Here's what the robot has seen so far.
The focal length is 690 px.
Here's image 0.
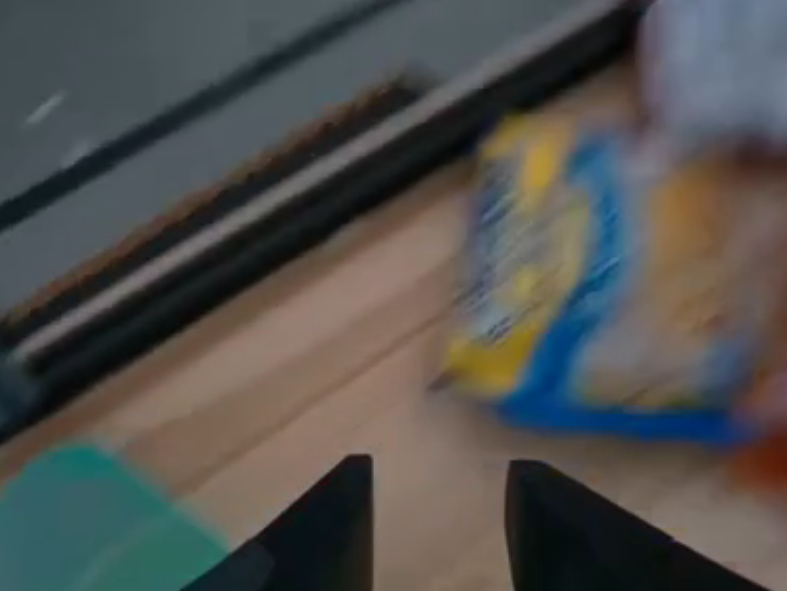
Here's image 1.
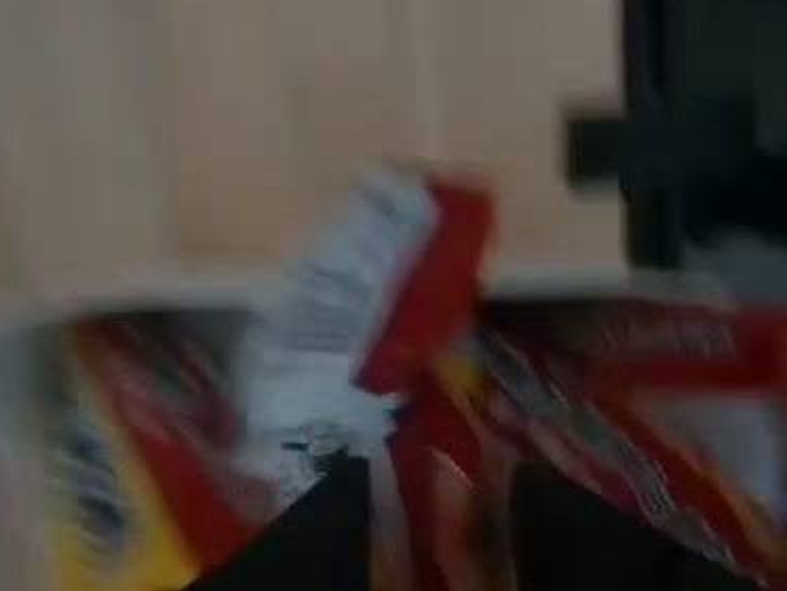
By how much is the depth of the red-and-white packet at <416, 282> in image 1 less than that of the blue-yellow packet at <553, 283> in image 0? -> 12.5 centimetres
